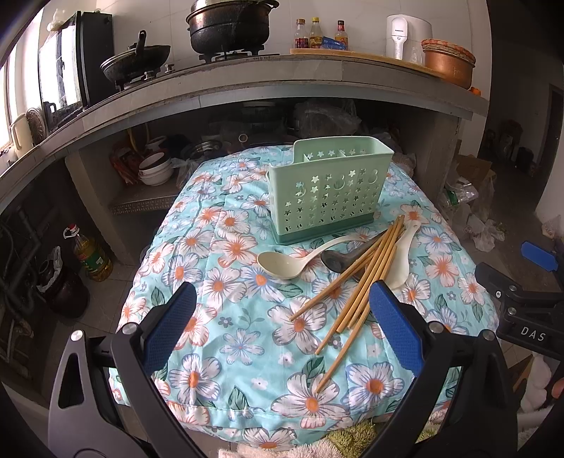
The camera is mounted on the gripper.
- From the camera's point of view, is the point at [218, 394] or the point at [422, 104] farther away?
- the point at [422, 104]
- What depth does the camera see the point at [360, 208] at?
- 35.0 cm
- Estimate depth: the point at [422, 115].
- 62.3 cm
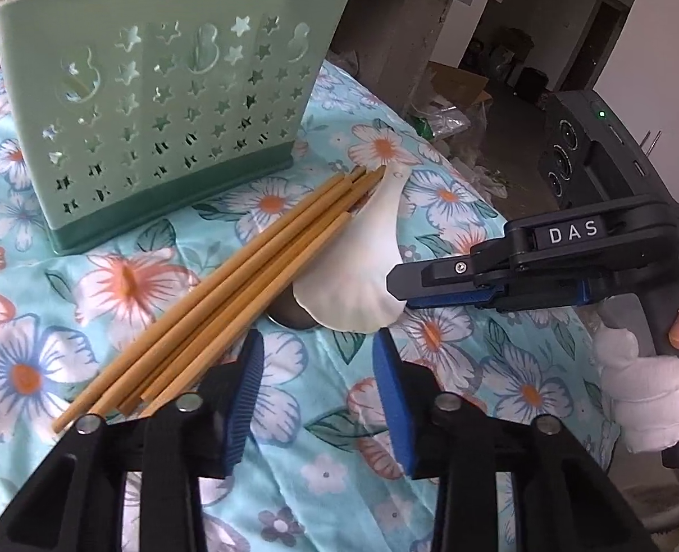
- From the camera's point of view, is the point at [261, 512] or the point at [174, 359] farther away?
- the point at [174, 359]
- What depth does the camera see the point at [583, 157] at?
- 14.6 cm
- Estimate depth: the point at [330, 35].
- 17.3 cm
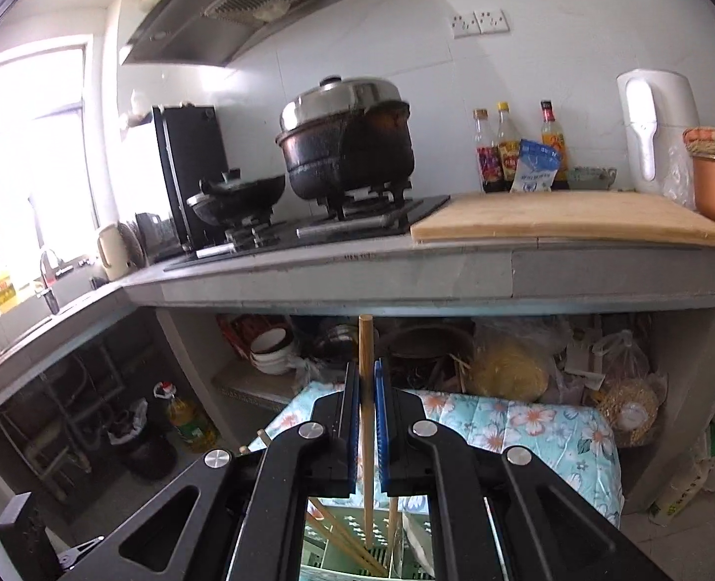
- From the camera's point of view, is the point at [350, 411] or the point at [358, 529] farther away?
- the point at [358, 529]
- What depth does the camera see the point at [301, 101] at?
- 49.7 cm
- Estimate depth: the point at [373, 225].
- 54.6 cm
